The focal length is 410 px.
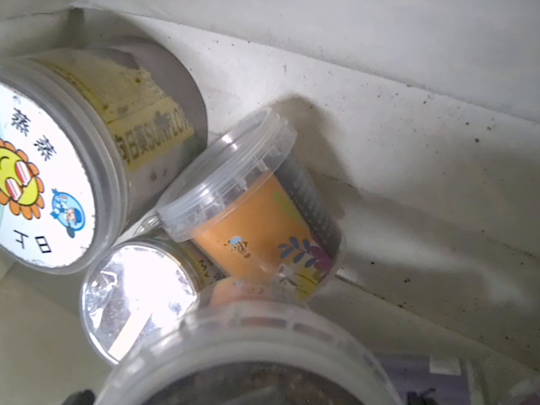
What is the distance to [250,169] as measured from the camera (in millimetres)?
150

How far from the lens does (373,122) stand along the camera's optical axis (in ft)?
0.531

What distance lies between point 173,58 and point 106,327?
0.351 feet

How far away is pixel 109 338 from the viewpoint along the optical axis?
0.157 metres

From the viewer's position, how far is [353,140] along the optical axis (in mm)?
169

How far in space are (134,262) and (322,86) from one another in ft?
0.319

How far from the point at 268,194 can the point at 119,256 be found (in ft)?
0.204

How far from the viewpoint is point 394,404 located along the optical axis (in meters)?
0.081

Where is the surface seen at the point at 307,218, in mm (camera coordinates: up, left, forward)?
(-6, -15, 164)

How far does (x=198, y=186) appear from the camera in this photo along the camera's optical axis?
15.4 centimetres

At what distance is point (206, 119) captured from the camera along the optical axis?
18.5 centimetres

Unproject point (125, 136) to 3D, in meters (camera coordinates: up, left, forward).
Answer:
(0.023, 0.054, 0.151)

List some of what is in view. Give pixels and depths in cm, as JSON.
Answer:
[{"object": "sunflower jar", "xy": [29, 175], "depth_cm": 14.8}]

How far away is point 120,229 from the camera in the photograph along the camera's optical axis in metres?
0.158

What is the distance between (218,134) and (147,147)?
0.123 feet
